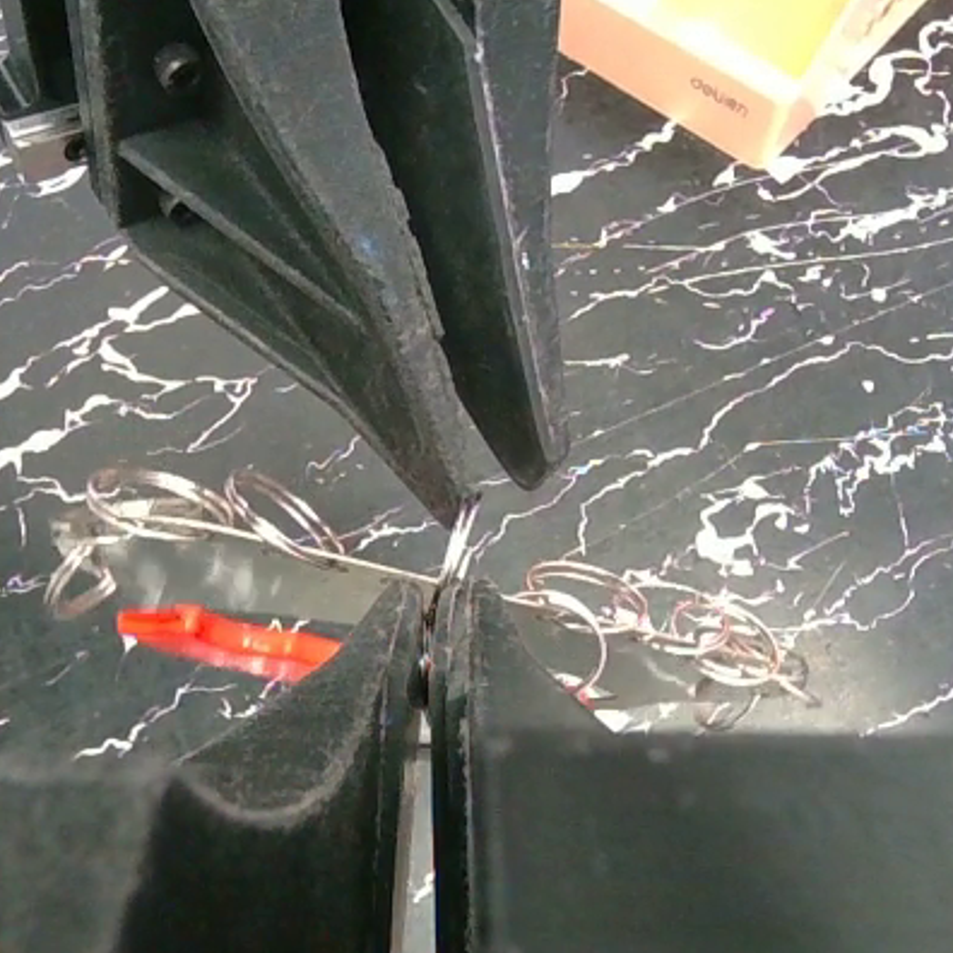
To be level with the orange divided organiser at [732, 15], the gripper must still advance 38.5 cm.
For alignment with the orange divided organiser at [732, 15], the direction of travel is right.
